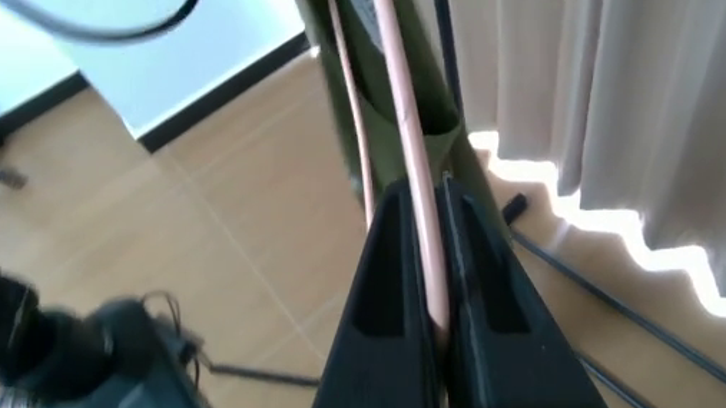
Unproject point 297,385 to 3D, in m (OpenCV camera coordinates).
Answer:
(-0.158, 0.441, 1.136)

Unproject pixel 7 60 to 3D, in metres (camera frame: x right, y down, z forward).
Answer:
(-1.659, -0.671, 2.290)

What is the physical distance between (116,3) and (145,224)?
73.5 cm

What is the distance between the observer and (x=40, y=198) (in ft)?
6.519

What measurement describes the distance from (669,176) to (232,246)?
1173 mm

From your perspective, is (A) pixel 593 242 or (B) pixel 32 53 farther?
(B) pixel 32 53

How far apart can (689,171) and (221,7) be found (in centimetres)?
161.1

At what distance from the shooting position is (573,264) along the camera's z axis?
1.058m

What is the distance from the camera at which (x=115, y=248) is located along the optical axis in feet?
5.424

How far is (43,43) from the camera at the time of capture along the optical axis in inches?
91.67

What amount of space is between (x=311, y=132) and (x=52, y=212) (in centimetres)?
111.6

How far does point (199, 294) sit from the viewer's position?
140.8cm

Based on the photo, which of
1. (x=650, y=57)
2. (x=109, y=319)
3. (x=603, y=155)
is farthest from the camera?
(x=603, y=155)

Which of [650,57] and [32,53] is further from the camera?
[32,53]

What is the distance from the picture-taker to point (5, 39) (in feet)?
7.347

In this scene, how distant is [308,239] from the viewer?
137.8 centimetres

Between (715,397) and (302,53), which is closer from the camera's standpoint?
(715,397)

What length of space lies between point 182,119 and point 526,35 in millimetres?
1415

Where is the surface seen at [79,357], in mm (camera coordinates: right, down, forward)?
(-272, 148, 462)

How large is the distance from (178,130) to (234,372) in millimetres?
1054

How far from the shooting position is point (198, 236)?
153.9cm

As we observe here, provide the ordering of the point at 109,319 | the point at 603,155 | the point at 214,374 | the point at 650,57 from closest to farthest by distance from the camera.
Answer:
the point at 109,319 → the point at 650,57 → the point at 603,155 → the point at 214,374

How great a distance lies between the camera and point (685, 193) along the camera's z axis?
33.53 inches
